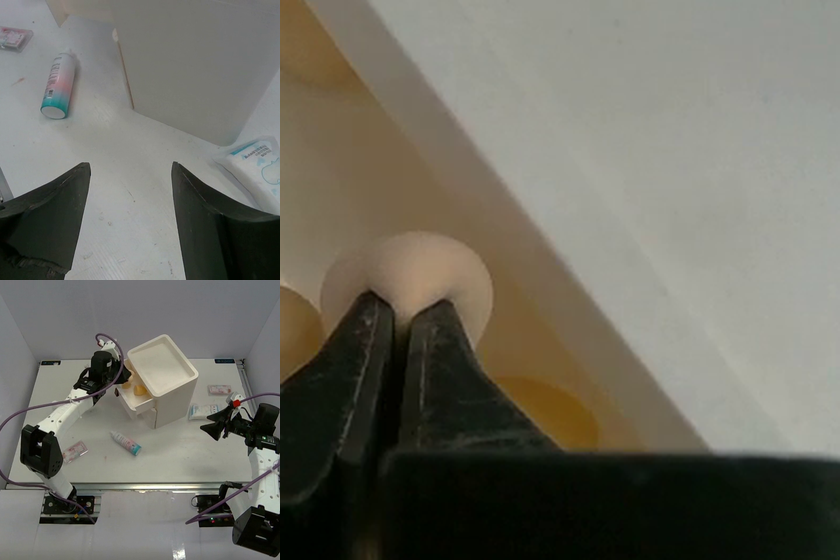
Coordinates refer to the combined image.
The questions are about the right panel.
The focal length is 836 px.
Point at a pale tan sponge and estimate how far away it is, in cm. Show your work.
Location: (414, 270)
Edges: (326, 278), (493, 290)
Size in the image = √((493 - 326)² + (290 - 278)²) = 167 px
Physical size ≈ 3.1 cm
Depth = focal length × physical size / size in the image = 836 × 3.1 / 167 = 15.5 cm
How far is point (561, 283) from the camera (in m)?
0.16
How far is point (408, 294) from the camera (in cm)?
14.0
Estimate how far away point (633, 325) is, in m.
0.16
